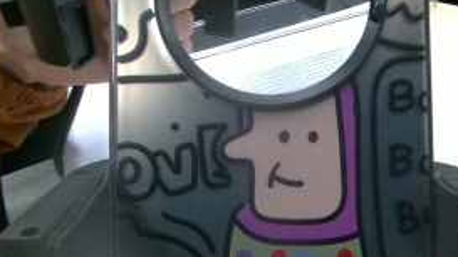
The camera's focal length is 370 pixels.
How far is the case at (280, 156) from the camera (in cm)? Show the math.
Real span ≈ 6.7 cm
Edges: (111, 156), (430, 156)
Span in the image = 430 - 111 = 319 px
Depth = focal length * real span / span in the image = 370 * 6.7 / 319 = 7.8 cm
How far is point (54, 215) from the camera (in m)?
0.07
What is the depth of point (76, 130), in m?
0.41
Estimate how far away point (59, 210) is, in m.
0.07
